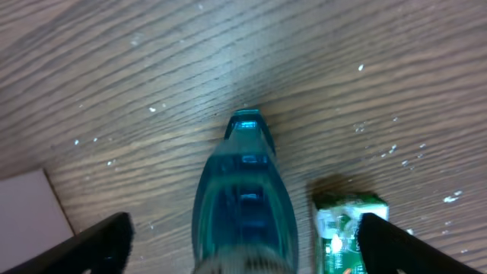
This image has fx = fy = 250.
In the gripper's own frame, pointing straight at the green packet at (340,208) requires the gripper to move down.
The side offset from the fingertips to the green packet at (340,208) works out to 78 millimetres right.
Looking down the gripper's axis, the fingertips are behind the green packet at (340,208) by 82 millimetres.
